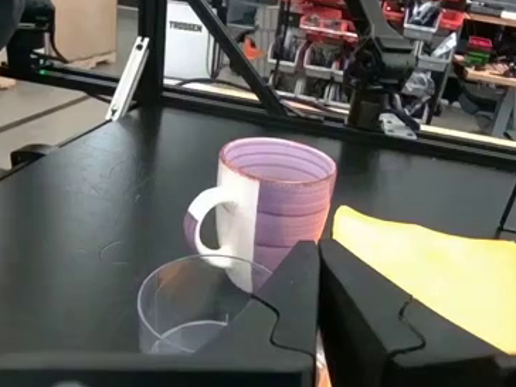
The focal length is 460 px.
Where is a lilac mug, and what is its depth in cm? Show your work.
Pixel: (270, 197)
Edge pixels: (209, 189), (326, 215)
Size in the image = sqrt((326 - 209)**2 + (215 - 189)**2) = 120 px
Physical size ~ 8.7 cm
Distance from the camera = focal length * physical size / size in the image = 460 * 8.7 / 120 = 33.3 cm
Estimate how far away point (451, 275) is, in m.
0.40
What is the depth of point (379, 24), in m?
0.70
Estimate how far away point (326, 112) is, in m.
0.79
